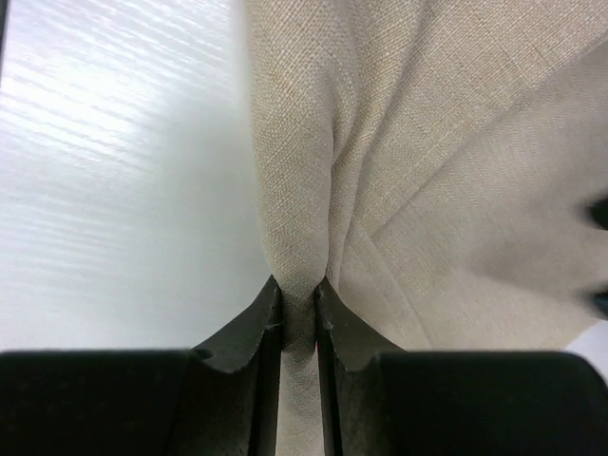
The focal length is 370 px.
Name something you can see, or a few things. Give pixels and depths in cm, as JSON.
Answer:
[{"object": "napkin", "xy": [446, 142], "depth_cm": 14.0}]

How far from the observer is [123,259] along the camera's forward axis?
0.440 feet

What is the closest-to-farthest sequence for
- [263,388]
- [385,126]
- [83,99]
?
[263,388] < [83,99] < [385,126]

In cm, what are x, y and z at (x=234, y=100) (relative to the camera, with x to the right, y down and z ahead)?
(-2.2, -4.3, 12.0)

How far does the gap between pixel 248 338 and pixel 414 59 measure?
106mm

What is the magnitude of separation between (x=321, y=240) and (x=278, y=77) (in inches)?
2.23

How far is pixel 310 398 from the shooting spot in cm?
15.4

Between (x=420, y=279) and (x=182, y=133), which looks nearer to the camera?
(x=182, y=133)

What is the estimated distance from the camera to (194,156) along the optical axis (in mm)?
125

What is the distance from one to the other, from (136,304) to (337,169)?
0.09 m

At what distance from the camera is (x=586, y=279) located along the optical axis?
20.1 centimetres

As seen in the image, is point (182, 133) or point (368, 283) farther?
point (368, 283)

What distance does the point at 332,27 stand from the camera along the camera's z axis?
0.366 ft

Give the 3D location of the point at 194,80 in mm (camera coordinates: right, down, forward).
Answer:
(-34, -47, 115)

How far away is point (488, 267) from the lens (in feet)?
0.58

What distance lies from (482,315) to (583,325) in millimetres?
80

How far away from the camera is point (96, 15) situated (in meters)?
0.10

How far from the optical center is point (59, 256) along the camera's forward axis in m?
0.13
